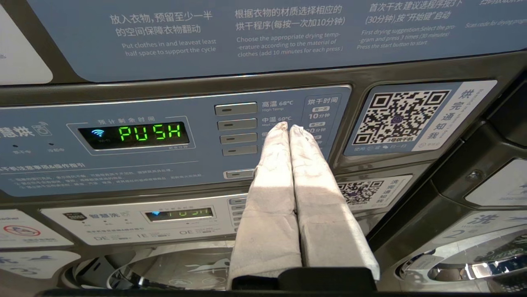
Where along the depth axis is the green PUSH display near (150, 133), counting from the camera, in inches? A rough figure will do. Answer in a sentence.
The green PUSH display near (150, 133) sits 7 in from the camera.
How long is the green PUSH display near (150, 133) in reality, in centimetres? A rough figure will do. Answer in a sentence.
Judging from the image, the green PUSH display near (150, 133) is about 7 cm long.
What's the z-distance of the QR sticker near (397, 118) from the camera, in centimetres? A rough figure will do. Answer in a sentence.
From where the picture was taken, the QR sticker near (397, 118) is about 22 cm away.
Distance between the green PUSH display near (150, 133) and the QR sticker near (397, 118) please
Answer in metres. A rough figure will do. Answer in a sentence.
From the green PUSH display near (150, 133) to the QR sticker near (397, 118) it is 0.19 m.
